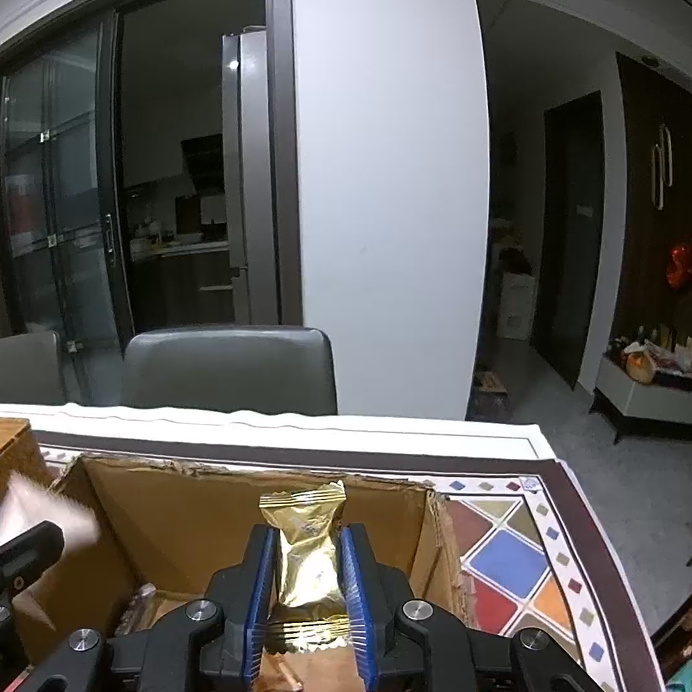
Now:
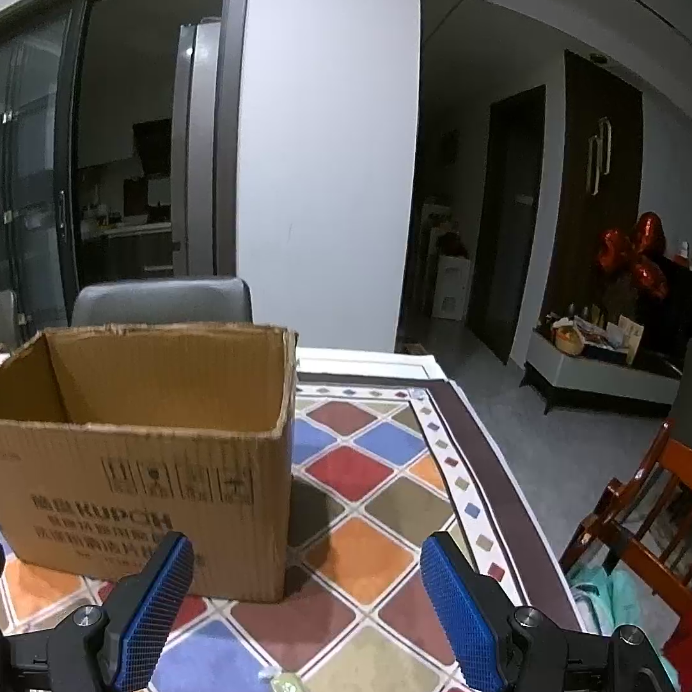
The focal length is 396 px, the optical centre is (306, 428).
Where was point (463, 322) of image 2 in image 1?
[529, 342]
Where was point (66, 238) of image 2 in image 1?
[115, 263]
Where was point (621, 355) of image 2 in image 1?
[690, 380]
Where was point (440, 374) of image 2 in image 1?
[549, 450]
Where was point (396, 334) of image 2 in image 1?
[473, 369]
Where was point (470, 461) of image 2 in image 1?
[593, 582]
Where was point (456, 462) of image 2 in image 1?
[580, 586]
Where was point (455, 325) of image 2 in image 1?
[520, 345]
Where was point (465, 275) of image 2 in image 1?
[530, 293]
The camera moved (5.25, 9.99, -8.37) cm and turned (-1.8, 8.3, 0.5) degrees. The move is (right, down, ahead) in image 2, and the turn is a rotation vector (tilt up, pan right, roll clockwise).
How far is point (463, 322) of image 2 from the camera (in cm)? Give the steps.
Same point in image 1: (529, 342)
Lens distortion: too large to triangulate
Depth by eye ≈ 330.1 cm
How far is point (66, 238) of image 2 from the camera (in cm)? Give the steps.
Same point in image 1: (115, 263)
Lens distortion: too large to triangulate
Depth by eye ≈ 126.3 cm
